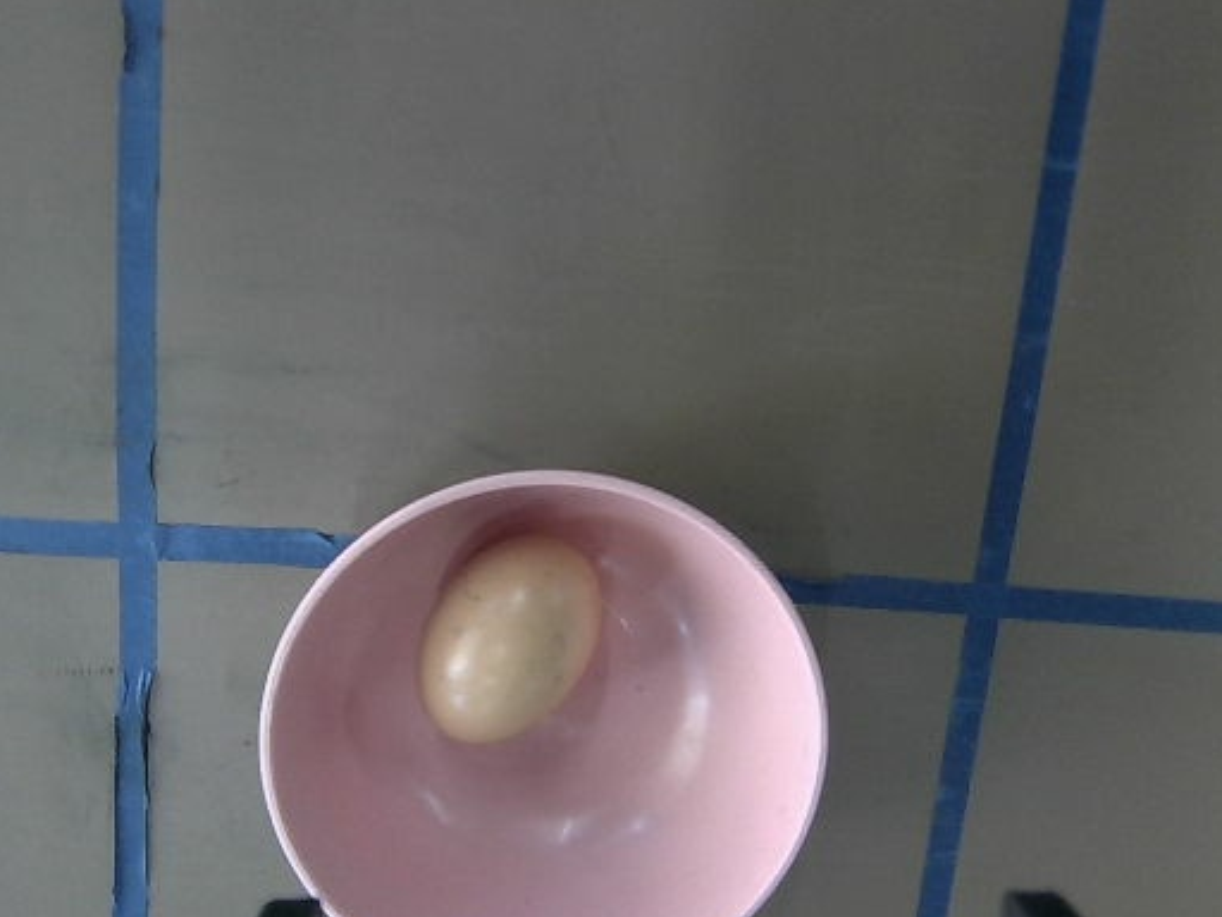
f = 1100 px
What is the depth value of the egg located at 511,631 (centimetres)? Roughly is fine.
Around 28 cm.
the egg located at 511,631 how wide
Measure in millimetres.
Roughly 41 mm.
